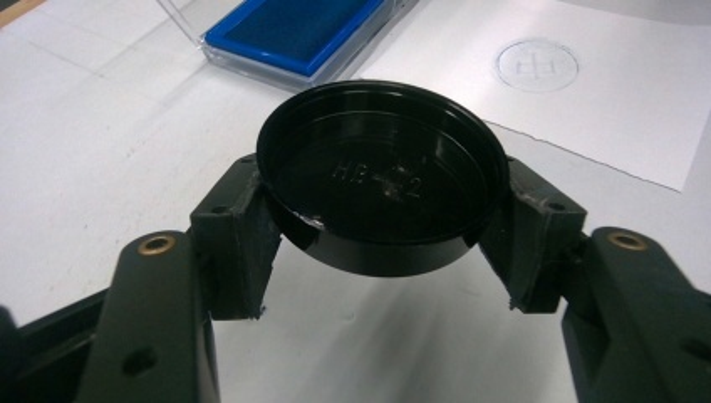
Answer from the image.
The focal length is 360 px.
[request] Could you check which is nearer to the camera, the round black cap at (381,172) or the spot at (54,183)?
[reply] I'd say the round black cap at (381,172).
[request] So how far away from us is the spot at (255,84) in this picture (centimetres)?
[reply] The camera is 21 cm from the spot at (255,84).
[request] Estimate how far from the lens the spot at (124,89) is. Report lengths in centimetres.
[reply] 23 cm from the camera.
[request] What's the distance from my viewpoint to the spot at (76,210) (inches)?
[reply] Estimated at 7 in.
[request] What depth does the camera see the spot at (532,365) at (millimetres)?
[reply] Approximately 112 mm.
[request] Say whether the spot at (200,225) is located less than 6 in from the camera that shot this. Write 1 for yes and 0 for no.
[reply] 1
